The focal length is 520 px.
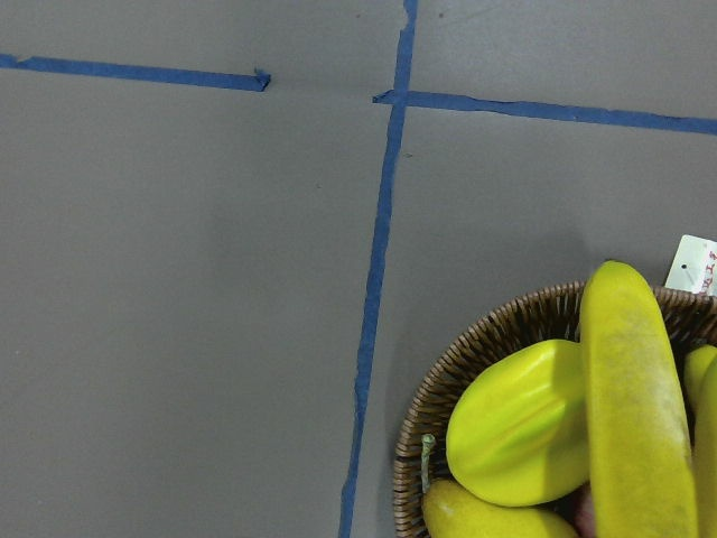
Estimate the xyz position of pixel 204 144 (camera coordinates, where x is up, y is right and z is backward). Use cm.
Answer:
(8.3, -10.4, -34.8)

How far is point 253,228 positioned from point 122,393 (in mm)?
140

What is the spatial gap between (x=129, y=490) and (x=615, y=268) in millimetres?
325

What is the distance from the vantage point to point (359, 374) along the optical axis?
333 millimetres

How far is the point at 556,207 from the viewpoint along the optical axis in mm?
330

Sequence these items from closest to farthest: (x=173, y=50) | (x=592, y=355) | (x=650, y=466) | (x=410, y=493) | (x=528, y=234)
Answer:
(x=650, y=466) < (x=592, y=355) < (x=410, y=493) < (x=528, y=234) < (x=173, y=50)

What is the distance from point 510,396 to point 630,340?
6.5cm

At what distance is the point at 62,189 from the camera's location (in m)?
0.35

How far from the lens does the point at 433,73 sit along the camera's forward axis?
0.34 metres

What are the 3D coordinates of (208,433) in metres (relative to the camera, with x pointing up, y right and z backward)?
(-0.108, -0.098, -0.338)

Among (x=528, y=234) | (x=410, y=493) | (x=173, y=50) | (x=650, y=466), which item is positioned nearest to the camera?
(x=650, y=466)

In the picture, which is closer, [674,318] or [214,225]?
[674,318]

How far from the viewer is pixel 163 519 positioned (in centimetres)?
33.7

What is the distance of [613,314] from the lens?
24.2cm

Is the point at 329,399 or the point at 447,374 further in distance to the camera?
the point at 329,399

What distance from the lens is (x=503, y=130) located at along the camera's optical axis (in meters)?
0.34

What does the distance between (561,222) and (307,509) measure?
244mm

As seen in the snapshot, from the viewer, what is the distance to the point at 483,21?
340 millimetres

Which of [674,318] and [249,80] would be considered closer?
[674,318]

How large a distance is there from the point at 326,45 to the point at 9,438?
1.112ft

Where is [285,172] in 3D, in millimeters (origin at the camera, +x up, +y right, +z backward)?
(63, -50, -343)

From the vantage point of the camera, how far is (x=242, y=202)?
344mm

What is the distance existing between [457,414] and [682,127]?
23.2 cm
